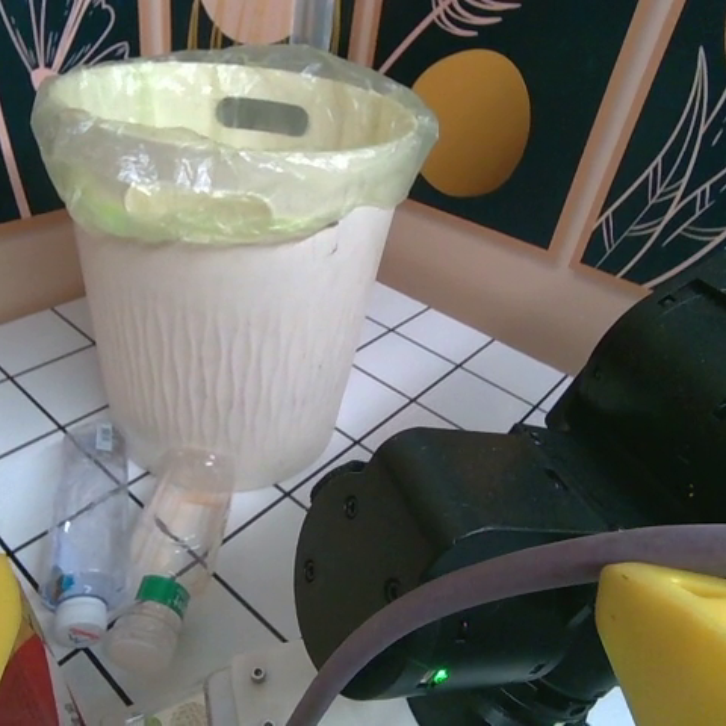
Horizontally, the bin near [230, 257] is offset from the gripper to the left.
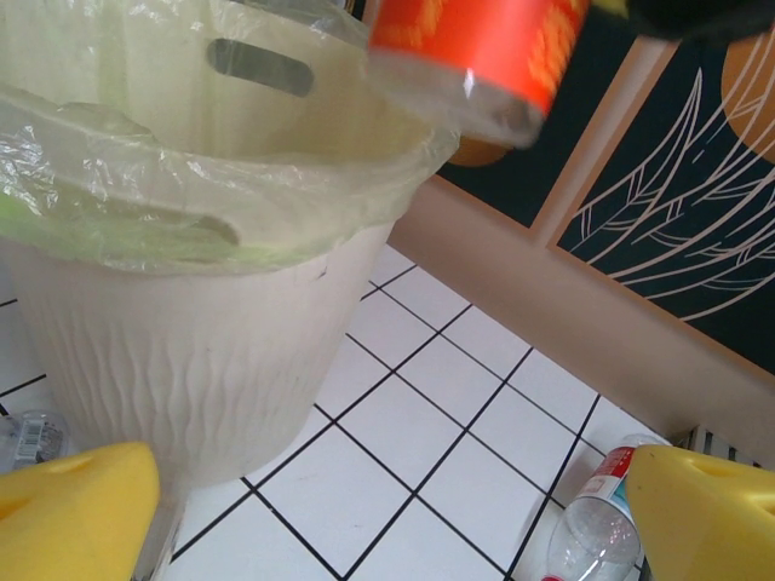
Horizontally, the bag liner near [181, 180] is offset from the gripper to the left.
